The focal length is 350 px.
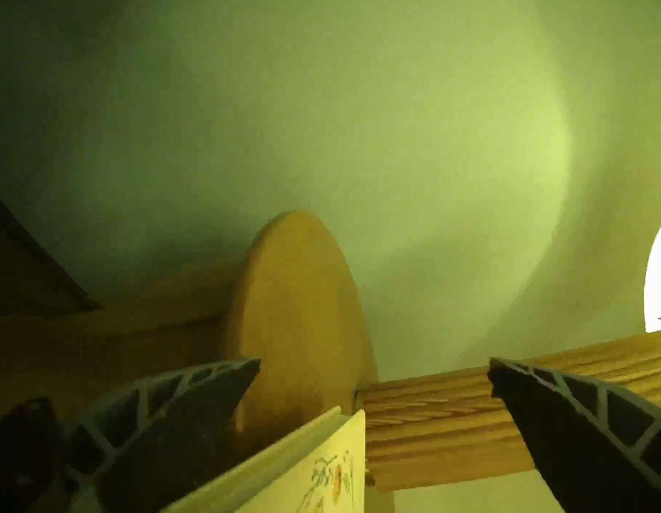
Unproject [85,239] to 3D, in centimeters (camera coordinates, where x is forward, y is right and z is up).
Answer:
(66.6, -47.2, 3.5)

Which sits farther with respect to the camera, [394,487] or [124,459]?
[394,487]

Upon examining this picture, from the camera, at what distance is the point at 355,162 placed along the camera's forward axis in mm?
536

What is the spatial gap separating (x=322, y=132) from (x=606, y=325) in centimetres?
88.6

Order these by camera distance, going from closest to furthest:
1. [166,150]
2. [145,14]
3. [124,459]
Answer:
[124,459] → [145,14] → [166,150]

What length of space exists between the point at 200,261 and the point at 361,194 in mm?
341

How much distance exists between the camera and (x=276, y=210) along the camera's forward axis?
1.987ft

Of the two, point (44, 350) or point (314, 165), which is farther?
point (314, 165)

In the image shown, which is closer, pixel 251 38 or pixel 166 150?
pixel 251 38

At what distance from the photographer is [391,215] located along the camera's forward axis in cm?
60.3

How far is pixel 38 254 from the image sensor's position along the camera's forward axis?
0.680 m

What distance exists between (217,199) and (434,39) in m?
0.404

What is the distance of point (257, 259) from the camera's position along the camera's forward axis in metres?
0.231

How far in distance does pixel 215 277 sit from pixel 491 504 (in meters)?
1.108

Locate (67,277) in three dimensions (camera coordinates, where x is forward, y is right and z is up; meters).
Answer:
(0.736, -0.569, -0.043)

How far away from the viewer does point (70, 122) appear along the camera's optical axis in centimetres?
50.7

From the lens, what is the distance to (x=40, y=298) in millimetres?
668

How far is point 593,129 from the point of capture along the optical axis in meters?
0.466

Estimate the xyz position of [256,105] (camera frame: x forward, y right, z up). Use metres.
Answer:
(0.486, -0.103, 0.207)

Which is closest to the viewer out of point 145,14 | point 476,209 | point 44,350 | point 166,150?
point 44,350

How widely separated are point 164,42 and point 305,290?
1.247ft

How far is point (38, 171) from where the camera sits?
0.566m

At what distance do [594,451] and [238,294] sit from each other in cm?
18.4
